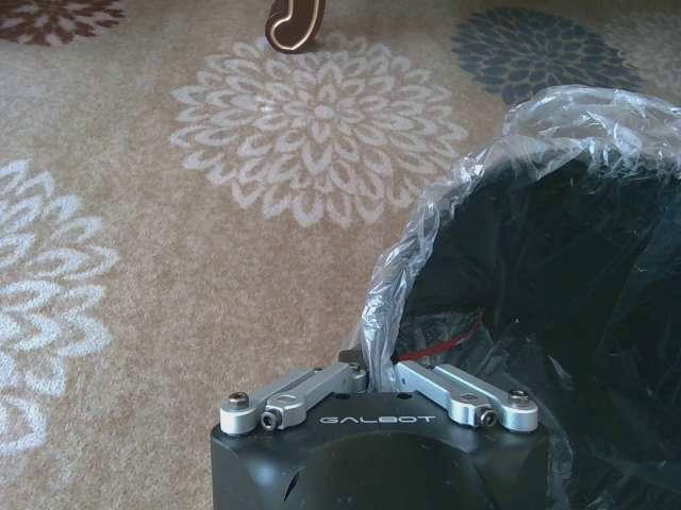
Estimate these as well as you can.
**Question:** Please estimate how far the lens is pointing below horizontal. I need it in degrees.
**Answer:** about 57°

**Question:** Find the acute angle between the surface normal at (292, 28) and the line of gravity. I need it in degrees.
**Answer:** about 90°

